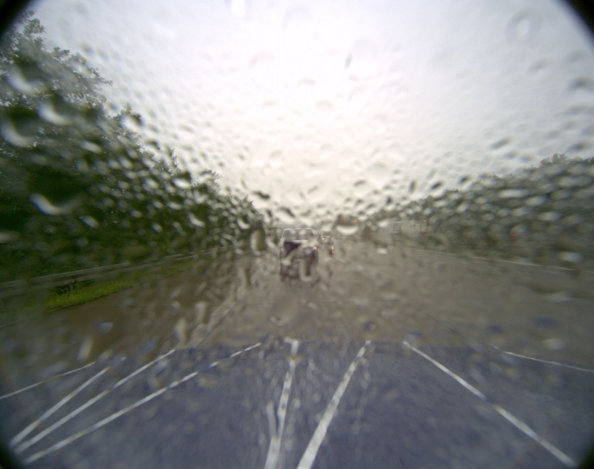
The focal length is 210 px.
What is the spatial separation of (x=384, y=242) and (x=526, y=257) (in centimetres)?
1642

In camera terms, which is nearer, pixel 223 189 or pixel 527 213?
pixel 223 189

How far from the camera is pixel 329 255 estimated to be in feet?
49.6

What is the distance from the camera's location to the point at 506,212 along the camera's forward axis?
39.3 metres

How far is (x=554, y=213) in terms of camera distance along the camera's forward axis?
3213cm

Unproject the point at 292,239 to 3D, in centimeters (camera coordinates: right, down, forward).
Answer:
(-33, 16, 1139)

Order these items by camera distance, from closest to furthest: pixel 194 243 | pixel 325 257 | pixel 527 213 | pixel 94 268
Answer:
pixel 94 268 → pixel 325 257 → pixel 194 243 → pixel 527 213

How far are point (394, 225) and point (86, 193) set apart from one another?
2029 inches

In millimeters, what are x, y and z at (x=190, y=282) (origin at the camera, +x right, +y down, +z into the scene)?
(-4048, 1708, 7833)

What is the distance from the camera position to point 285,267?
34.5ft

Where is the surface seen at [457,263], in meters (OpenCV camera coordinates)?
(7.95, 1.31, 10.42)

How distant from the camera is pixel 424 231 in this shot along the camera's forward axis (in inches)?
1548

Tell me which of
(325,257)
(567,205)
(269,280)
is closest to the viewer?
(269,280)

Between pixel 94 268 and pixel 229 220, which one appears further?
pixel 229 220

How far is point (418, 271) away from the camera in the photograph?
8561mm

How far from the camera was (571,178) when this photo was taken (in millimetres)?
29167

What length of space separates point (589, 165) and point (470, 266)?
40921 mm

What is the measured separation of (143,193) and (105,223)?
2950 millimetres

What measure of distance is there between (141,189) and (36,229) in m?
5.64

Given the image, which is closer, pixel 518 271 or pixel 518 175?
pixel 518 271

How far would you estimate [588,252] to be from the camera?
26.5 ft

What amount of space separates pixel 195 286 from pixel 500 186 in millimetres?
58434

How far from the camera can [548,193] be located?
3239 cm
